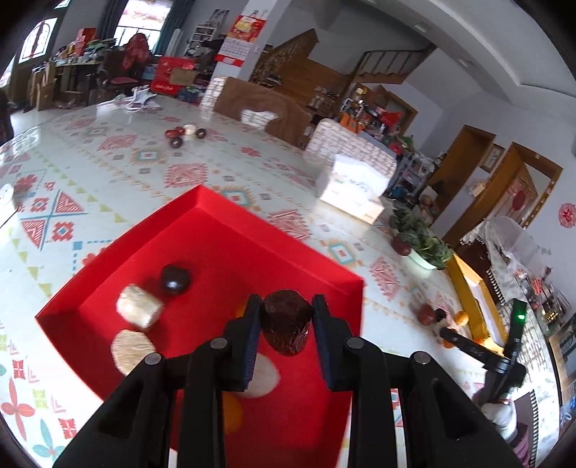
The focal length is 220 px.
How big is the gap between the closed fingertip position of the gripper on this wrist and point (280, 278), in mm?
119

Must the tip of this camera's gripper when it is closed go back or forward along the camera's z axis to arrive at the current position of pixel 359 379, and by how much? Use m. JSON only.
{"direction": "back", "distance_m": 0.070}

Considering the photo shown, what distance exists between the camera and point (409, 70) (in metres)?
3.01

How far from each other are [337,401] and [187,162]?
0.40 metres

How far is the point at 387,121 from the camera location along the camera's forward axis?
258.5 centimetres

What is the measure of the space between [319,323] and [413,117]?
523.6cm

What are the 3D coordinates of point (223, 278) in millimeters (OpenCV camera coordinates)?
(-65, 36, 215)

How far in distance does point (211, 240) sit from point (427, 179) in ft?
13.97

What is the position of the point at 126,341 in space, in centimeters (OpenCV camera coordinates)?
(-10.8, 6.7, 10.9)

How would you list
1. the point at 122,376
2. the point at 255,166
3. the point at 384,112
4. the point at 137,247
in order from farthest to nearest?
the point at 384,112 → the point at 255,166 → the point at 137,247 → the point at 122,376

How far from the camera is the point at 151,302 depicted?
0.14 metres

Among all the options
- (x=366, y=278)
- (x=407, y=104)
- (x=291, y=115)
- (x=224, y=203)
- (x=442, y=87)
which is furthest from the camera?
(x=407, y=104)

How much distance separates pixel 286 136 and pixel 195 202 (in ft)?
2.35

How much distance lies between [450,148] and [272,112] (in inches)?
151.54

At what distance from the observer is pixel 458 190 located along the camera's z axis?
2550mm

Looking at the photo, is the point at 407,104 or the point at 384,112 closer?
the point at 384,112

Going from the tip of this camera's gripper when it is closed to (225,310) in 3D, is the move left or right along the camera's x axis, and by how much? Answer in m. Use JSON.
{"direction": "left", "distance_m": 0.057}

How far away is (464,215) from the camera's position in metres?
2.23

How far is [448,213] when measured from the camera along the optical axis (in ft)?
8.54

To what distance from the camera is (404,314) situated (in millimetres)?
304

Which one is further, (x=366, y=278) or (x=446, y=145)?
(x=446, y=145)

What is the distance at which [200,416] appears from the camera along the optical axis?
0.143 feet

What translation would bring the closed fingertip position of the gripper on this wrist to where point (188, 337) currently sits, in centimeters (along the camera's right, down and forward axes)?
(-8.1, 4.3, 2.6)

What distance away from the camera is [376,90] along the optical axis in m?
3.42

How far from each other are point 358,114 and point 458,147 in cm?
212.5

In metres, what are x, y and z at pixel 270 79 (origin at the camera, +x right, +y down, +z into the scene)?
(-0.284, -2.738, 2.975)
